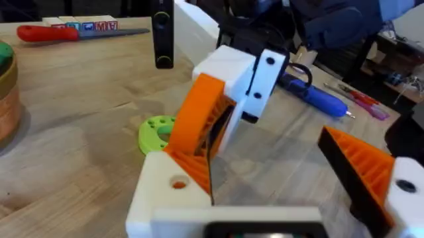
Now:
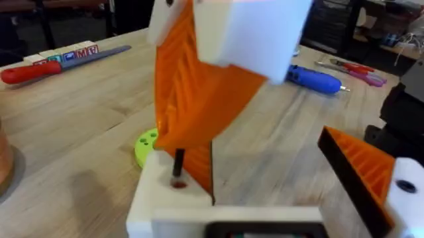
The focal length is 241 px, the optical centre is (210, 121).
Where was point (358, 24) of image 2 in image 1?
[368, 57]
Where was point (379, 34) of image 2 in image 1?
[385, 70]
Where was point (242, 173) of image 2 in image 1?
[242, 175]
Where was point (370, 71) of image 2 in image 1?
[375, 103]
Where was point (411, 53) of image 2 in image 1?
[411, 96]
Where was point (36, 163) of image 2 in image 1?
[41, 124]
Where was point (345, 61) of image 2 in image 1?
[352, 88]
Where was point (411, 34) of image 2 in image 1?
[415, 77]
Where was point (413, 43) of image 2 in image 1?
[415, 86]
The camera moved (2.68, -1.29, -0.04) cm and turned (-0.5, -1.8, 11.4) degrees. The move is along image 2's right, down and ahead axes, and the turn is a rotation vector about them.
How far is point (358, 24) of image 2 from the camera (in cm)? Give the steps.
In image 1: (368, 57)
Lens distortion: small
With the camera's turn undone = (368, 57) rotated by (0.5, 1.8, -11.4) degrees = (363, 22)
Disparity in x = 363 - 358 = 5 px, too small to triangulate
Estimated depth ~ 169.4 cm
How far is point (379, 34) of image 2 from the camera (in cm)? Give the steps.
In image 1: (385, 70)
Lens distortion: small
With the camera's turn undone = (385, 70) rotated by (0.5, 1.8, -11.4) degrees = (383, 31)
Disparity in x = 383 - 379 = 4 px, too small to triangulate
Estimated depth ~ 169.6 cm
